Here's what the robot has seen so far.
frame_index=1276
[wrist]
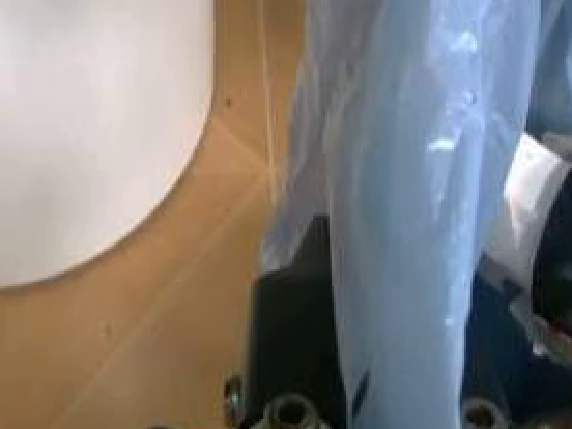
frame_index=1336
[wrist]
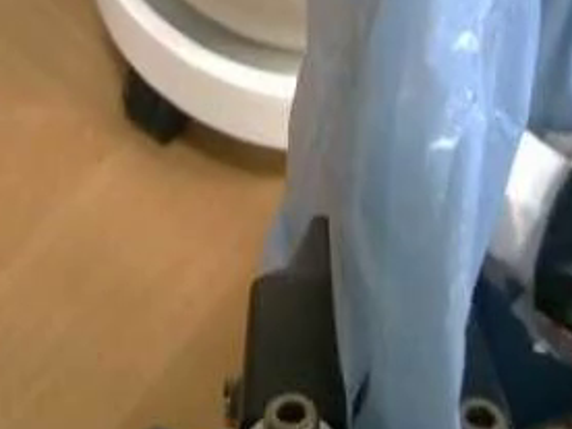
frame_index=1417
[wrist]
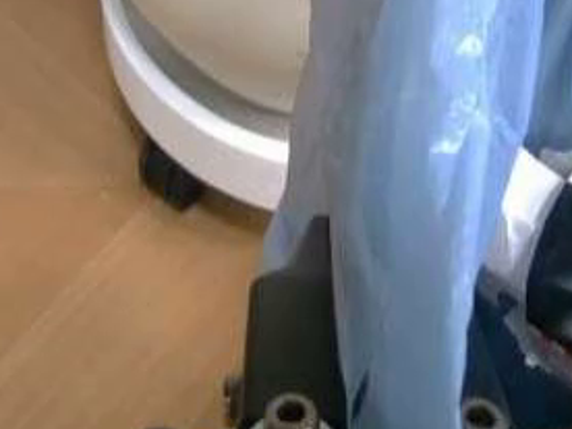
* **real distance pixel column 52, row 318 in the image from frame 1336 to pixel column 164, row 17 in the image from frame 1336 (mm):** 195
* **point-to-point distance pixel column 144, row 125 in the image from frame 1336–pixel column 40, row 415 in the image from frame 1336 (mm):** 211
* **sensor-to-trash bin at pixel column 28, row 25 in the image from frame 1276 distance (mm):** 375
